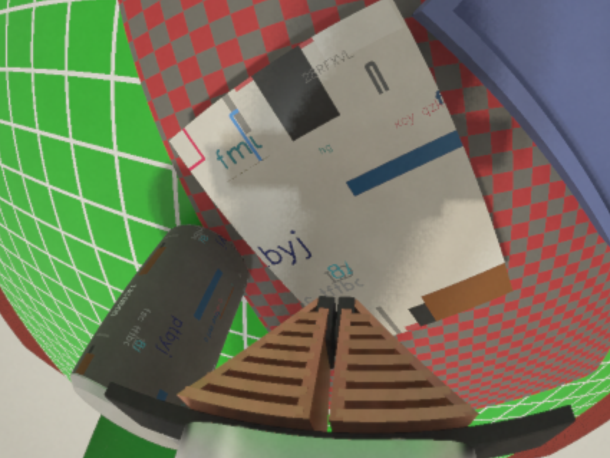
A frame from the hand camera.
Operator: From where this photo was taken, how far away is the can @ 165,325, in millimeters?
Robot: 134
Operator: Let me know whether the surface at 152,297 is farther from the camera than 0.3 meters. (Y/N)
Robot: N
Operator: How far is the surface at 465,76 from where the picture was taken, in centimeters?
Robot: 11.6
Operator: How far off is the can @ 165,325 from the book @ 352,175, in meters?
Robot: 0.110
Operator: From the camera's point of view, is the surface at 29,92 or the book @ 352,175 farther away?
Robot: surface at 29,92
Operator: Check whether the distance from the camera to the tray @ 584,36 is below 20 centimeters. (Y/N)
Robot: Y
